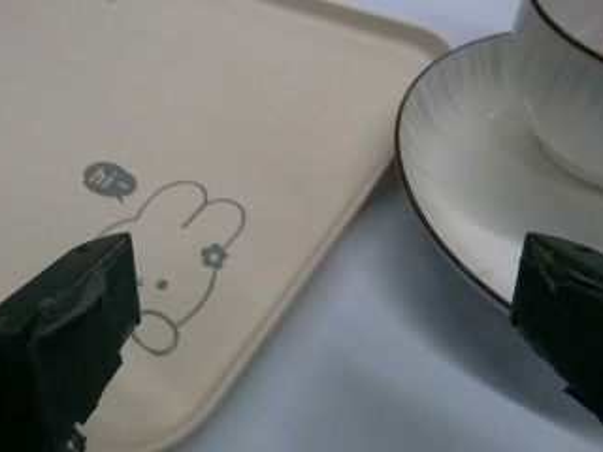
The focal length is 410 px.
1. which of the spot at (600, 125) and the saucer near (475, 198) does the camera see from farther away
the saucer near (475, 198)
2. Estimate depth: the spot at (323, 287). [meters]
0.165 m
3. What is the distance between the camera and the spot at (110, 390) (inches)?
5.6 in
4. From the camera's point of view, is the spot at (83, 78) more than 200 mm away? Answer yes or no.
yes
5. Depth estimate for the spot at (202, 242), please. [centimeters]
17.7 cm
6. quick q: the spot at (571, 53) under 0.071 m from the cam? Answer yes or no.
no
